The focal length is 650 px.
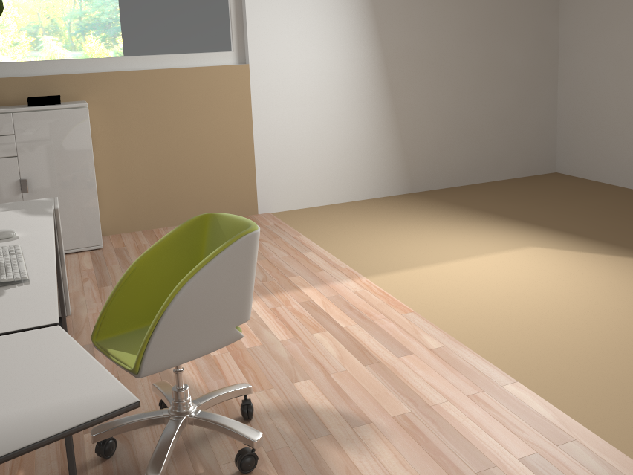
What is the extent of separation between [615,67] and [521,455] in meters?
4.72

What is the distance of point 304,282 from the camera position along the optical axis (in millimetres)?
4080

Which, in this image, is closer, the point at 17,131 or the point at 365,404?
the point at 365,404

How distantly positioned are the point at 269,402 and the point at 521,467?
1.00 meters

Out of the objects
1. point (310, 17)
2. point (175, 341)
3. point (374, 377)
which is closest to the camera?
point (175, 341)

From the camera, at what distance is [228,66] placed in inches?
209

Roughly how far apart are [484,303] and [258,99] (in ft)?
9.10

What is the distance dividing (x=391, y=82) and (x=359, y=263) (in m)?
2.25

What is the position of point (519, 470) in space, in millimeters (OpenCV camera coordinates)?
(676, 768, 2290)

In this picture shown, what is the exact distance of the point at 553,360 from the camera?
2995 millimetres

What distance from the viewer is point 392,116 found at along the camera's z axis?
19.7 ft

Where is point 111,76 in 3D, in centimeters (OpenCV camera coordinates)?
(-160, -125, 498)

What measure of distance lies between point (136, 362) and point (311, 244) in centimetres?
278

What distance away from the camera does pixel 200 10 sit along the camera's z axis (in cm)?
521

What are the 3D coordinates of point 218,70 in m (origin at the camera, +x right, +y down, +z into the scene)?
(-0.81, -1.37, 5.28)

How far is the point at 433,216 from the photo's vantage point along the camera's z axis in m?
5.43

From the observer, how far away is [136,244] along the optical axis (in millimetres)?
5026

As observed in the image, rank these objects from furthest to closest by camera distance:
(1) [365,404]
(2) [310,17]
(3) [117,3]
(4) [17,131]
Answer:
(2) [310,17], (3) [117,3], (4) [17,131], (1) [365,404]

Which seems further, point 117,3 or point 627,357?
point 117,3

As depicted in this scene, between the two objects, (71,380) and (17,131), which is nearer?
(71,380)

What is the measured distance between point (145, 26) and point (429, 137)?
2.80 m

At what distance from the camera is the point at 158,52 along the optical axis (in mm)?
5175

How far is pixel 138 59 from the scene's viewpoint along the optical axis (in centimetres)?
511
